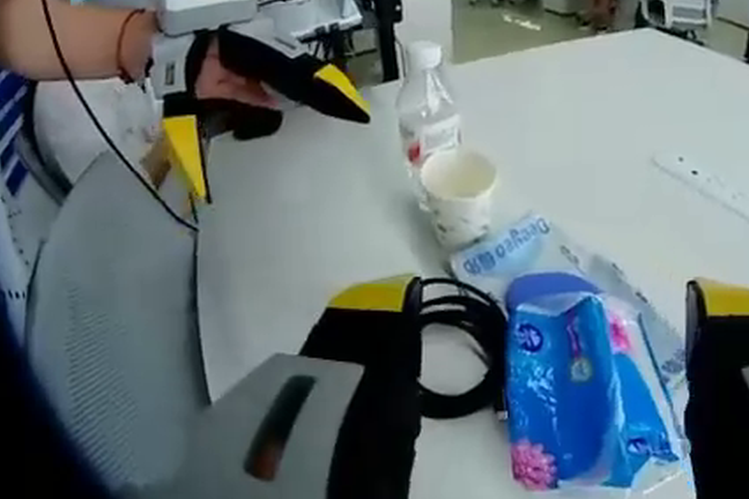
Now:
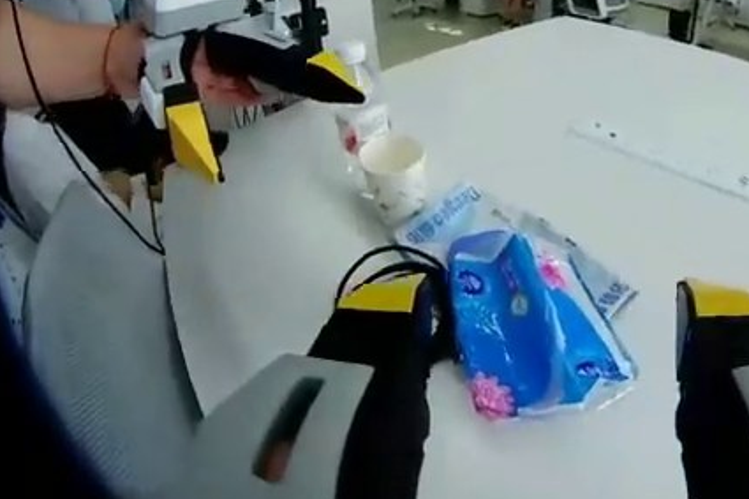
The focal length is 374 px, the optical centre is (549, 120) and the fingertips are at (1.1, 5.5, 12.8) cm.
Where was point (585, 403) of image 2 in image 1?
[632, 486]
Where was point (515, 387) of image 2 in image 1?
[559, 455]
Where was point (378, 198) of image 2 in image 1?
[436, 217]
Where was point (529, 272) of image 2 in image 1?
[597, 336]
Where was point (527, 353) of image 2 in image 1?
[579, 422]
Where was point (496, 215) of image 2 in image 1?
[563, 253]
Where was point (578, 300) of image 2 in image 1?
[642, 367]
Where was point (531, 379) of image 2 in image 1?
[578, 450]
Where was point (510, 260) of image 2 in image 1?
[578, 319]
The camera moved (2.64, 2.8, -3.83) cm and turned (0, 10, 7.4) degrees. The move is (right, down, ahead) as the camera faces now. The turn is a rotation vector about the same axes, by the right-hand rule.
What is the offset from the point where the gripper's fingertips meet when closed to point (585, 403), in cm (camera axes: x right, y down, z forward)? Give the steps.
Same point in image 1: (632, 486)
Lens distortion: too large to triangulate
Depth ≈ 16.5 cm
Right of the camera ≈ 2.0 cm
Down from the camera ≈ 16.0 cm
From the fingertips = (right, down, depth) - fingertips = (2.0, 16.0, 16.5) - (1.1, 5.5, 12.8) = (0.9, 10.5, 3.7) cm
Between the fingers? no
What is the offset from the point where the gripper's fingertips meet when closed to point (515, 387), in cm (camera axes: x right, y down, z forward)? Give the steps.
Same point in image 1: (559, 455)
Lens distortion: too large to triangulate
Depth ≈ 19.0 cm
Right of the camera ≈ -2.1 cm
Down from the camera ≈ 16.8 cm
From the fingertips = (right, down, depth) - fingertips = (-2.1, 16.8, 19.0) - (1.1, 5.5, 12.8) = (-3.2, 11.3, 6.2) cm
Between the fingers? no
